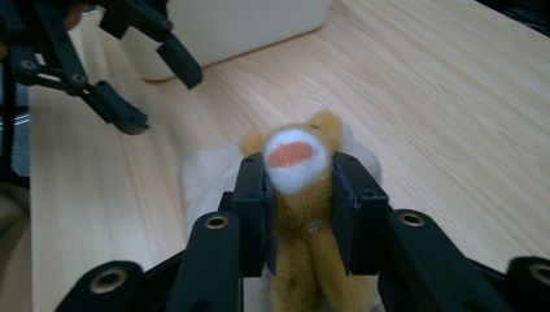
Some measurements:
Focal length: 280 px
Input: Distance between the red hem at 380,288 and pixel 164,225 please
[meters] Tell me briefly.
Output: I can't find the red hem in this picture.
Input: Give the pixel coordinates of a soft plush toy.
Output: 298,161
